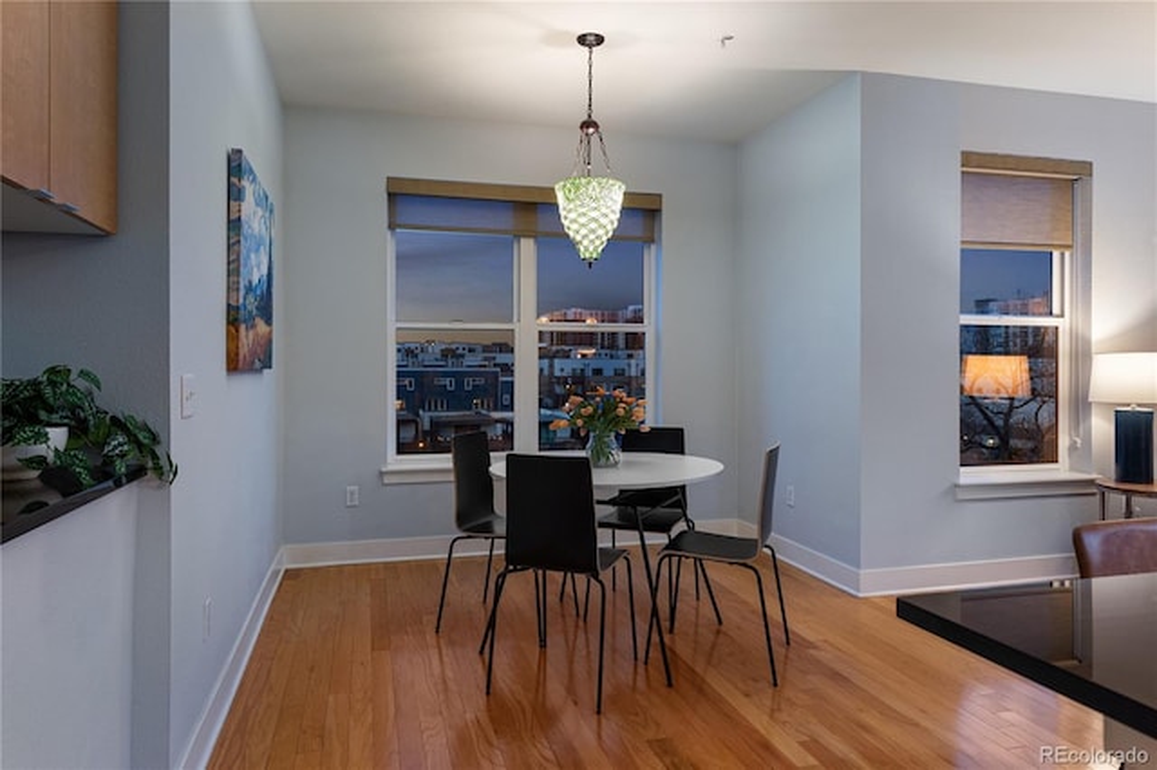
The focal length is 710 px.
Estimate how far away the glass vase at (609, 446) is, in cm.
307.6
